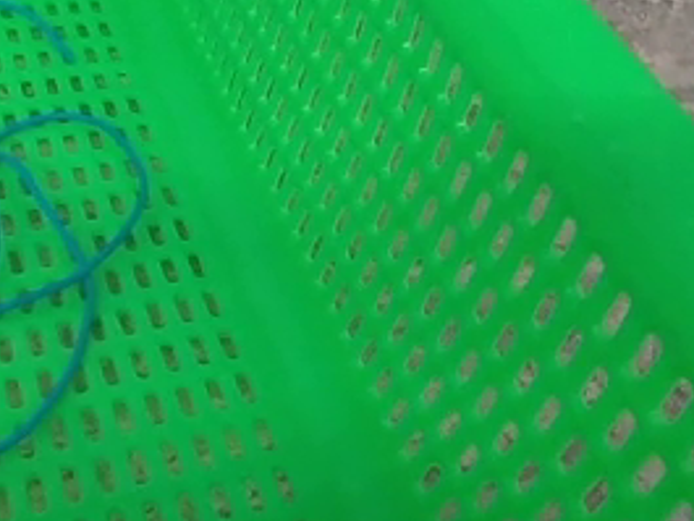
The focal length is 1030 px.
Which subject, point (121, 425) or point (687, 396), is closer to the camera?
point (687, 396)

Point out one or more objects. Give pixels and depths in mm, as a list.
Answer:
- green basket (451, 231): 177 mm

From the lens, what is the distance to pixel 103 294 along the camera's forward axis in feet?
0.74

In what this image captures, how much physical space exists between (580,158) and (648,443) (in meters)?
0.04

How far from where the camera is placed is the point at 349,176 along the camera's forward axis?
0.21 m

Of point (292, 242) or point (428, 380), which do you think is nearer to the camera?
point (428, 380)

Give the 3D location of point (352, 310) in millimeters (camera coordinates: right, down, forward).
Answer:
(1, 10, 211)

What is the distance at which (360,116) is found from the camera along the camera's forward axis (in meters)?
0.20

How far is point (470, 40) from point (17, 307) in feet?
0.38

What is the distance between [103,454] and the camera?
0.20 meters

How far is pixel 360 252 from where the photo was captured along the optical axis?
0.21m

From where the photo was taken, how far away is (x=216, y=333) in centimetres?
22.4

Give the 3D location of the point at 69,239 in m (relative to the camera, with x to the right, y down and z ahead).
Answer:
(-0.064, -0.005, 0.233)

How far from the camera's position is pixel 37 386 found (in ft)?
0.69

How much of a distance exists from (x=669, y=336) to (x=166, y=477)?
10.7 cm

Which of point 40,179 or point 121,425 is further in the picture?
point 40,179

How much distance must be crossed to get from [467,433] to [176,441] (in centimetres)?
6.2

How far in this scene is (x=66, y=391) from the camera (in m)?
0.21
